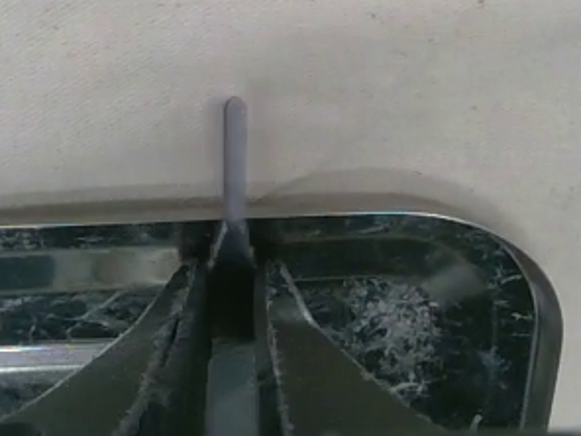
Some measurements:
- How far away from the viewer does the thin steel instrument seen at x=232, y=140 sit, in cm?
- I'd say 13.6 centimeters.
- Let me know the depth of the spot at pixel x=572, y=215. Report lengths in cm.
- That's 15.3 centimeters.
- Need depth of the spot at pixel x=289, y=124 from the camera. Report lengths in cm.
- It's roughly 13.7 centimeters from the lens.
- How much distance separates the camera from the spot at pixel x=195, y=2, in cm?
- I'd estimate 12.5 centimeters.
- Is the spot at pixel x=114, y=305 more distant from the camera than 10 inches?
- No
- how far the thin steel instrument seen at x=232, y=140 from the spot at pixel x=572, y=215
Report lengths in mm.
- My estimate is 69 millimeters.
